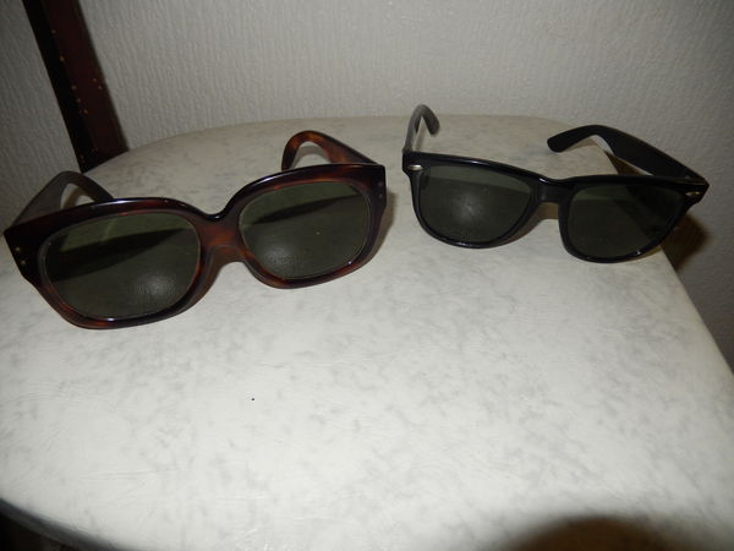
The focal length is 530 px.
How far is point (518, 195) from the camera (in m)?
0.290
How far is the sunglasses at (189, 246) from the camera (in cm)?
27.0
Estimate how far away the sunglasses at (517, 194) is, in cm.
31.6
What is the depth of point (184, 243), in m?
0.242
